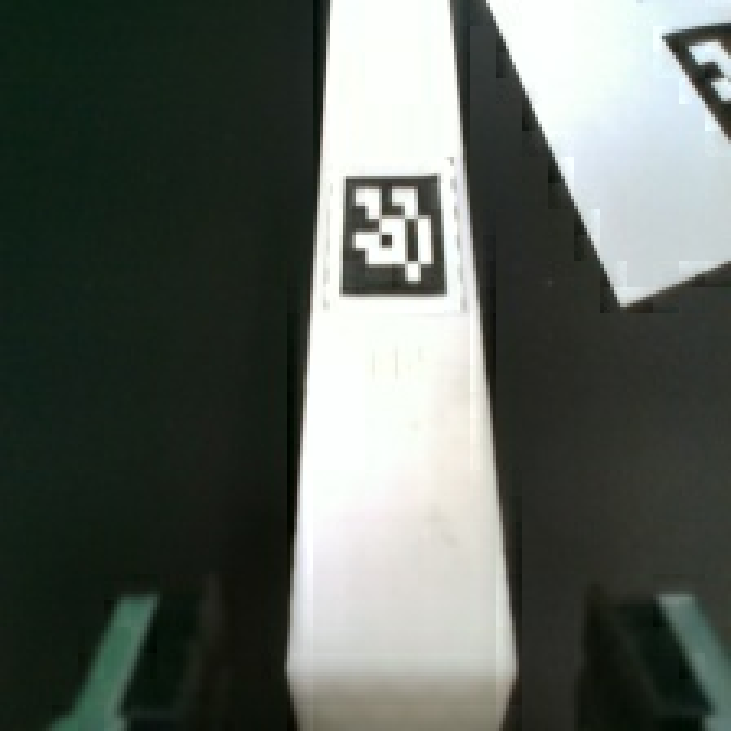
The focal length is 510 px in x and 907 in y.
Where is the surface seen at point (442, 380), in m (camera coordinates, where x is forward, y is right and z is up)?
(0.087, 0.012, -0.002)

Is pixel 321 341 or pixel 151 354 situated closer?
pixel 321 341

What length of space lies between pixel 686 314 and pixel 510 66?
7.3 cm

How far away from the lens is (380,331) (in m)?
0.092

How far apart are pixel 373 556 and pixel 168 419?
0.068m

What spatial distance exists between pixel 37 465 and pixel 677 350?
15.2cm

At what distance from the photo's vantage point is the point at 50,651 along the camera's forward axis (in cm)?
10.1

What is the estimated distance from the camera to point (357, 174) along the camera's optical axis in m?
0.108

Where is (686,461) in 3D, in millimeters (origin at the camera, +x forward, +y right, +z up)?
(114, 70, -13)

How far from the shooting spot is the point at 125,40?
0.185 meters

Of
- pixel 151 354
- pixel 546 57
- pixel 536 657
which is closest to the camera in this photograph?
pixel 536 657

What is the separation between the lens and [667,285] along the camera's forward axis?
0.441ft

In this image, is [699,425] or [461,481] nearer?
[461,481]

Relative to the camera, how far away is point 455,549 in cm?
7.5

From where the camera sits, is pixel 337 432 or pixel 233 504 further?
pixel 233 504

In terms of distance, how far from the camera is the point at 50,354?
0.427 ft

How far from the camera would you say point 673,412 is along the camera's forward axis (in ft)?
0.392

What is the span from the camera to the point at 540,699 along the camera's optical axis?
0.096 metres

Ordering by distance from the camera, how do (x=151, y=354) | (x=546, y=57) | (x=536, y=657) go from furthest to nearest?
(x=546, y=57) > (x=151, y=354) > (x=536, y=657)

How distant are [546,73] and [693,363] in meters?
0.074

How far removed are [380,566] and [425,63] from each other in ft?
0.248

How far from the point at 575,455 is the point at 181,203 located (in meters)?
0.114

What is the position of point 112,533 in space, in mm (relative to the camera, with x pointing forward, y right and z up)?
(111, -55, -21)
